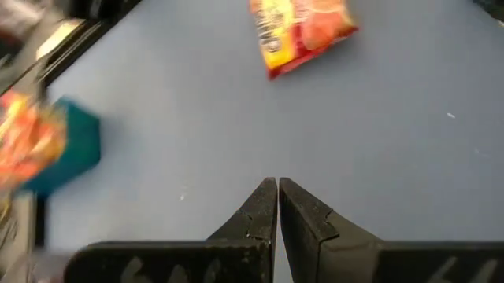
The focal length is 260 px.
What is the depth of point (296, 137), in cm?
29.9
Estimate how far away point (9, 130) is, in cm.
39.0
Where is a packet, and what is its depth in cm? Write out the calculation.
Location: (302, 26)
Edges: (259, 40), (349, 13)
Size in the image = √((349 − 259)² + (40 − 13)²) = 94 px
True size ≈ 10.8 cm
Distance = focal length × true size / size in the image = 260 × 10.8 / 94 = 29.9 cm
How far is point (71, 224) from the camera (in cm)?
45.0
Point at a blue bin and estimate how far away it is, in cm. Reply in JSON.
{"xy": [81, 156], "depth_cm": 42.4}
